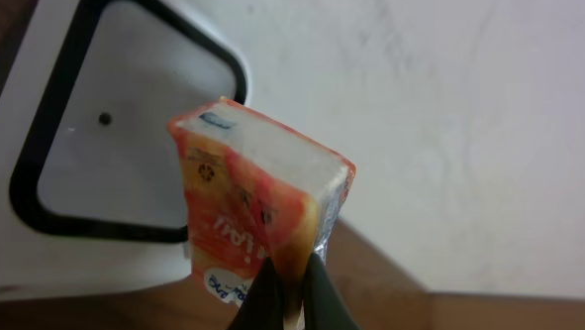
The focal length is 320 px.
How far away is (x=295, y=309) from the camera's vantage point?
86 millimetres

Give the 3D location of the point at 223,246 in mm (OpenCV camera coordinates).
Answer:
(-23, 27, 105)

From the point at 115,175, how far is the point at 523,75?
22.0 cm

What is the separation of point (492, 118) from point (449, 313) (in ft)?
2.050

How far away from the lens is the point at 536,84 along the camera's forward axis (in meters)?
0.192

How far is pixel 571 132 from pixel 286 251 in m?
0.243

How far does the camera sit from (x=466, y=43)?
175 millimetres

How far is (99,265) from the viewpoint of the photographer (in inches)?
4.43

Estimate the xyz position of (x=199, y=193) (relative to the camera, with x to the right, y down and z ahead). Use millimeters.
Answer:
(-29, 9, 98)

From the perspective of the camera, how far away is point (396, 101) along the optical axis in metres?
0.221

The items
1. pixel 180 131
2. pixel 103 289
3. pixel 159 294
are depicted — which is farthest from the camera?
pixel 159 294

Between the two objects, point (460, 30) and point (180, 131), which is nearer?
point (180, 131)

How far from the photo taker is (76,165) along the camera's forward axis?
106 millimetres

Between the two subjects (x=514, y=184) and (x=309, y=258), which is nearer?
(x=309, y=258)

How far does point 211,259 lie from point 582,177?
0.309 meters

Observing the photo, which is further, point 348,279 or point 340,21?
point 348,279

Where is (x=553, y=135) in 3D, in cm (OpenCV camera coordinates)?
(18.4, -2.1, 22.7)

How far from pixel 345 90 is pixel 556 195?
233 mm

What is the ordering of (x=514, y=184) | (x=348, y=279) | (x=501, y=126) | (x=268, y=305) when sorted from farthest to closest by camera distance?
(x=348, y=279) → (x=514, y=184) → (x=501, y=126) → (x=268, y=305)

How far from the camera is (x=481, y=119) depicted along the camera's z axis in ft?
0.733

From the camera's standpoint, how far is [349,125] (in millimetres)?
250

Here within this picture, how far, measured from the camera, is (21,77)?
87 millimetres

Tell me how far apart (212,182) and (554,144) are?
258 millimetres
